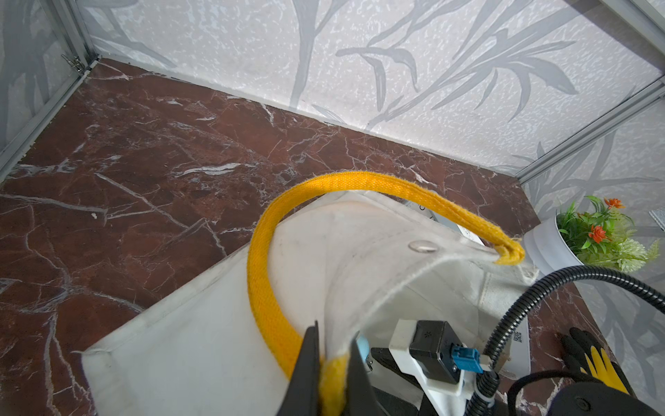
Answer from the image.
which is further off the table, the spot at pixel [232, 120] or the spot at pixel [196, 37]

the spot at pixel [196, 37]

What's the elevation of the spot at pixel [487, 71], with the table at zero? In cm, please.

20.2 centimeters

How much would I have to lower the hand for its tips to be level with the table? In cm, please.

24.1 centimeters

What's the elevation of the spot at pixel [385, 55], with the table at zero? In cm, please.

15.2 centimeters

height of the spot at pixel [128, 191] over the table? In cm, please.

0.0 centimeters

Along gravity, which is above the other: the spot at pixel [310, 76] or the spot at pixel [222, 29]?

the spot at pixel [222, 29]

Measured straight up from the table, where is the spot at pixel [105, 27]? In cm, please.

2.8 centimeters

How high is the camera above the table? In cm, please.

34.1 centimeters

